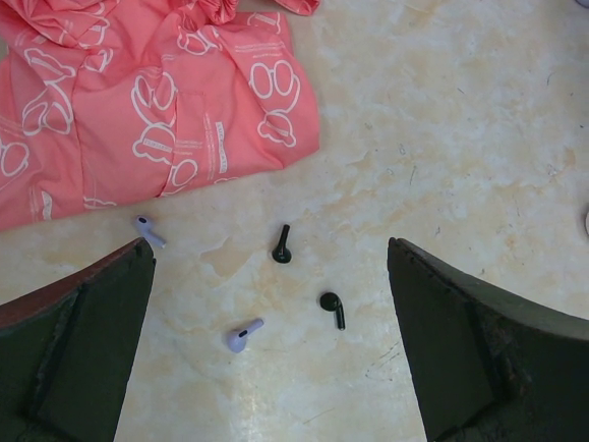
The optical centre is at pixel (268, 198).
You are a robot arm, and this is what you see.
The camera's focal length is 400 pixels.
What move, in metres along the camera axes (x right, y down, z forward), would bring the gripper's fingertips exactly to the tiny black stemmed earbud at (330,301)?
(0.050, 0.066, 0.178)
